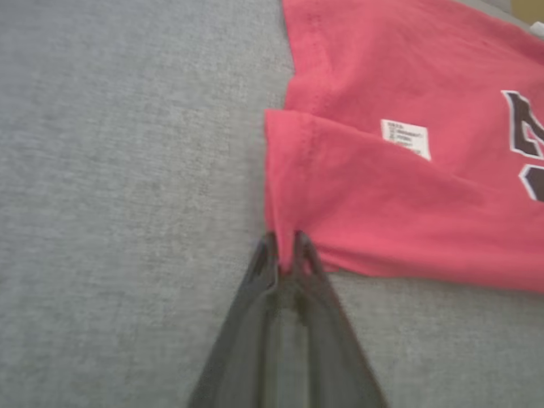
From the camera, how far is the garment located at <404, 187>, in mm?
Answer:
113 mm.
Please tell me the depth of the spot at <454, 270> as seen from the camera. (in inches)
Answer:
4.2 in.
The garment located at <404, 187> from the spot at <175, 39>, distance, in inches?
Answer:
4.7 in.
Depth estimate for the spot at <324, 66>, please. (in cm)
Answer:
13.2 cm.
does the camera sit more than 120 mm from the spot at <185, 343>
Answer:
No.
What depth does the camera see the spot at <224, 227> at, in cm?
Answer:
9.9 cm.
